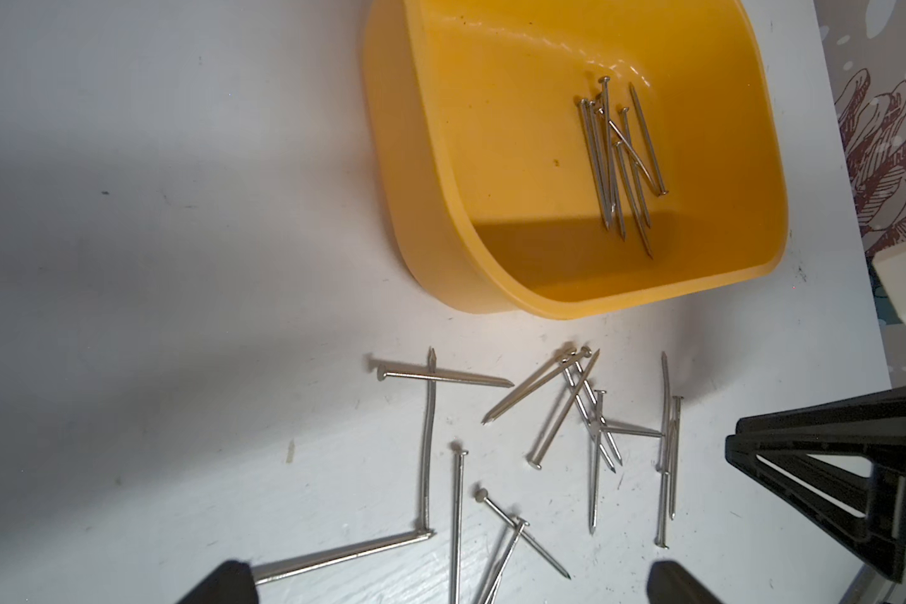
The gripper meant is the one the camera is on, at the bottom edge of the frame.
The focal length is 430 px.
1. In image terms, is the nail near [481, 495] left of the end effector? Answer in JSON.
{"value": false}
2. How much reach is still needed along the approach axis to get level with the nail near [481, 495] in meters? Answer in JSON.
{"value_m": 0.083}
